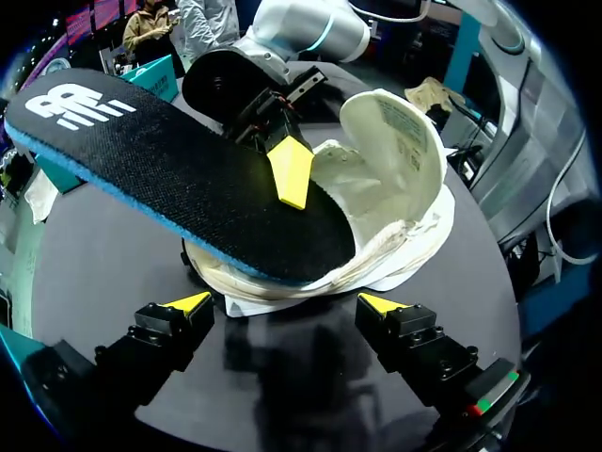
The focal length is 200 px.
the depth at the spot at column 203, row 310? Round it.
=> 0.09 metres.
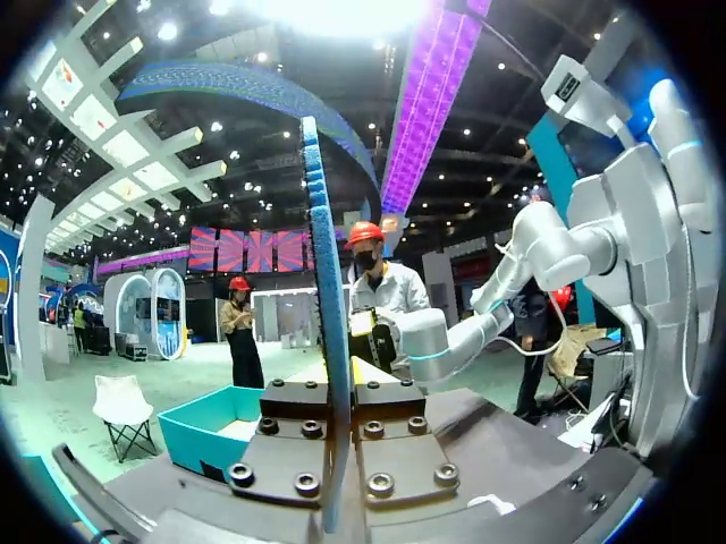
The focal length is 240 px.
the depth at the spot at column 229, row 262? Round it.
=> 6.65 metres.
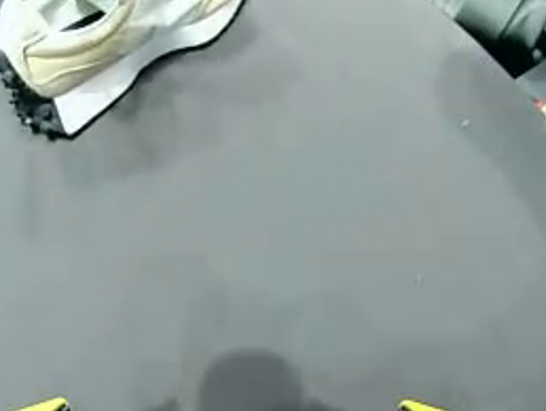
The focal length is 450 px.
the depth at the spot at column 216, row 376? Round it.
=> 0.28 metres.
